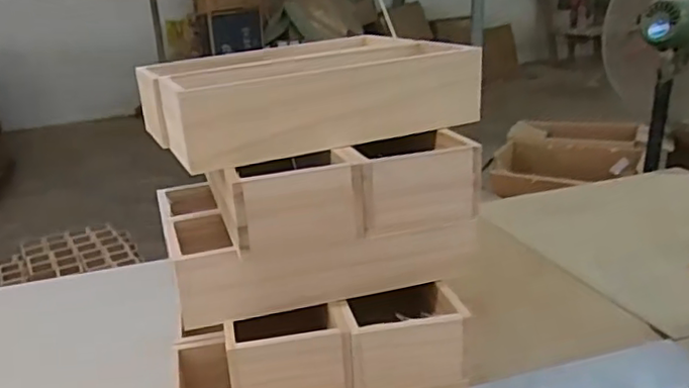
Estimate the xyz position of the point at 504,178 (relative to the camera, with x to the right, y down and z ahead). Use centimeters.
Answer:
(57.9, -5.3, 237.8)

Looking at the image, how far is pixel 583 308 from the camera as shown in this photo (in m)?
1.042

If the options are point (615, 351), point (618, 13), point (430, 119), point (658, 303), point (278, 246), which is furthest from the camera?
point (618, 13)

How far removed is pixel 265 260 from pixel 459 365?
18.8 centimetres

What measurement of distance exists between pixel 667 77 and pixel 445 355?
1682 mm

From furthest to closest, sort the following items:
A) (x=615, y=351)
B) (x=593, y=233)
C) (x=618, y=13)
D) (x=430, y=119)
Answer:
(x=618, y=13) > (x=593, y=233) > (x=615, y=351) > (x=430, y=119)

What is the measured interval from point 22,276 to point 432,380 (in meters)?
1.486

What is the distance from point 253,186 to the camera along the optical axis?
0.470 meters

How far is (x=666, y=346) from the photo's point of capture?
36.76 inches

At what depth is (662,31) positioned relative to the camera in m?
1.813

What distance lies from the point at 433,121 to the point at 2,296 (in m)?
0.939

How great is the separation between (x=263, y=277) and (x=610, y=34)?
2060 mm

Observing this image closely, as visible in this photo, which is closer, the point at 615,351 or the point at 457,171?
the point at 457,171

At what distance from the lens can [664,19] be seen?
1.810 metres

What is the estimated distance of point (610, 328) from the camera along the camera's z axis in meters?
0.999

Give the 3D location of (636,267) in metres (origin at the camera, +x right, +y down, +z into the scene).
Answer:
(0.498, 0.128, 1.126)

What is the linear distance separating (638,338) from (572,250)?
264 millimetres

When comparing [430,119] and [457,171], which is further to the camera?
[430,119]

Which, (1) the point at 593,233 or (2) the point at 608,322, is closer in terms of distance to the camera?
(2) the point at 608,322

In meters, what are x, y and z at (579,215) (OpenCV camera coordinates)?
(0.446, 0.044, 1.254)

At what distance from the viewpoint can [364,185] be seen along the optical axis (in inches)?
19.51

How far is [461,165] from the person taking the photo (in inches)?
20.47

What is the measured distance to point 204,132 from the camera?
48.9 cm
